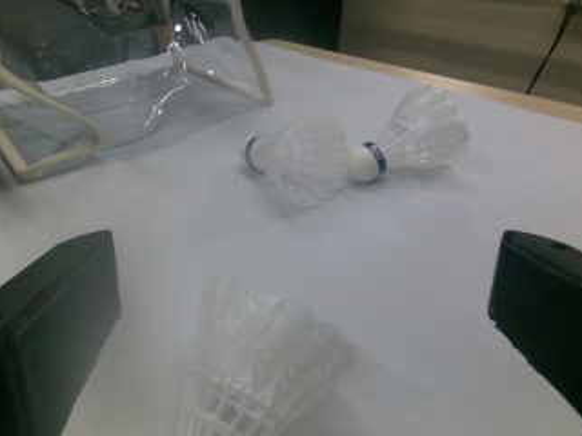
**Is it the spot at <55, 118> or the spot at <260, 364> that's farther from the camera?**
spot at <55, 118>

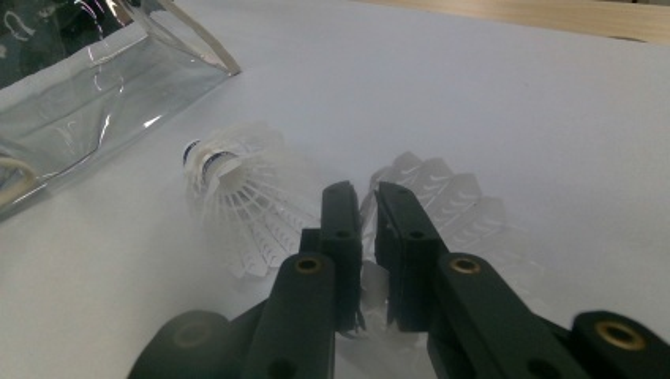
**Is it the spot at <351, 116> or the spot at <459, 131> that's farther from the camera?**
spot at <351, 116>

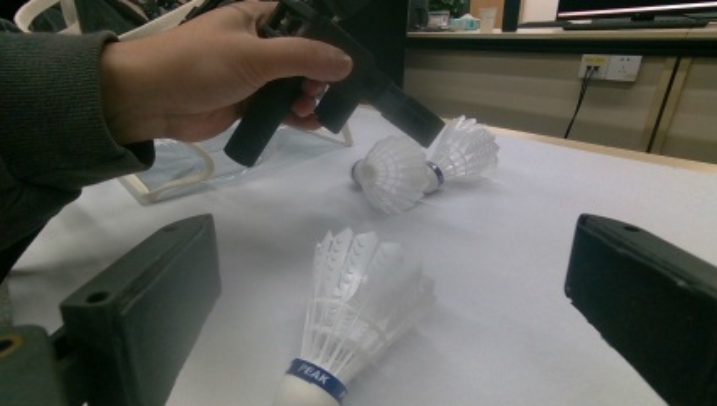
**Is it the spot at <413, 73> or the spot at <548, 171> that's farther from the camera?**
spot at <413, 73>

